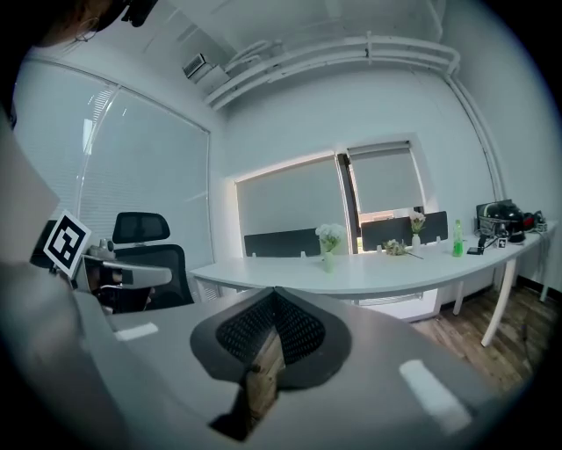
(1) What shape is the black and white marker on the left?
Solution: Square, tilted
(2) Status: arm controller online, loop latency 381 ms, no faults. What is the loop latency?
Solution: 381 ms
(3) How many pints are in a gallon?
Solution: There are 8 pints in a gallon.
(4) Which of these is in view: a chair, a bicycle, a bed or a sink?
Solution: Chair
(5) Along the viewing direction, how far away is the dark panel @ x=281, y=243, in m? A rough figure will do. Answer in a sentence.
Solution: The depth at the dark panel @ x=281, y=243 is 1.2 m.
(6) What's the depth of point x=235, y=243 in this frame, in m? A rough figure will do. Answer in a sentence.
Solution: Point x=235, y=243 is at a depth of 1.6 m.
(7) what is distance of point x=274, y=252 to the camera
Use m. A rough figure will do. Answer in a sentence.
Solution: From where the picture was taken, point x=274, y=252 is about 1.2 m away.
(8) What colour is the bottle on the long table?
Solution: The bottle is green.
